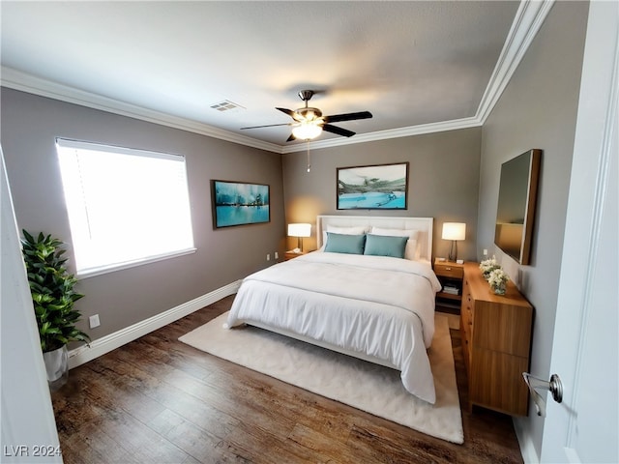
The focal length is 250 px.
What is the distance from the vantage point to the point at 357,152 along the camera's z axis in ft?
14.1

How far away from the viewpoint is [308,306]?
2.41 meters

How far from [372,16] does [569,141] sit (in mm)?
1237

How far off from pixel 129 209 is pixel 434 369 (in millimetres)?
3537

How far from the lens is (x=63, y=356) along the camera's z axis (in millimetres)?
2135

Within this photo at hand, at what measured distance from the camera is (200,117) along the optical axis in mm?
3156

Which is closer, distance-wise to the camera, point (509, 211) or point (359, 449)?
point (359, 449)

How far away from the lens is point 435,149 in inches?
147

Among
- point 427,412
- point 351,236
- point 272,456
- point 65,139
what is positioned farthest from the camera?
point 351,236

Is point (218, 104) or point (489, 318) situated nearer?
point (489, 318)

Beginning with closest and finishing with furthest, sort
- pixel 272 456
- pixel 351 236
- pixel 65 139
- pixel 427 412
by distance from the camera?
pixel 272 456, pixel 427 412, pixel 65 139, pixel 351 236

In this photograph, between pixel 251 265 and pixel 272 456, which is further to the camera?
pixel 251 265

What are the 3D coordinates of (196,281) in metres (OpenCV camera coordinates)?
(-1.60, 0.71, 3.56)

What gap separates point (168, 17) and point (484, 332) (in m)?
2.74

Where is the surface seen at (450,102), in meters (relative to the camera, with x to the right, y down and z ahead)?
(1.60, -1.47, 2.86)

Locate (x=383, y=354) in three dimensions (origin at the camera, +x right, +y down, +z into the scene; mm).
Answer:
(608, 1005, 2061)

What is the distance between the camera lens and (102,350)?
2531 millimetres

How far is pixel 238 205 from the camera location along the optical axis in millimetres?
4102

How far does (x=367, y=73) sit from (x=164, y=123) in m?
2.43

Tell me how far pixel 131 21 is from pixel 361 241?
129 inches

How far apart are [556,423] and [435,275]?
284 centimetres

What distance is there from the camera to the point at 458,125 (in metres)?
3.51

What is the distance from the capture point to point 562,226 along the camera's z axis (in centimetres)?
117
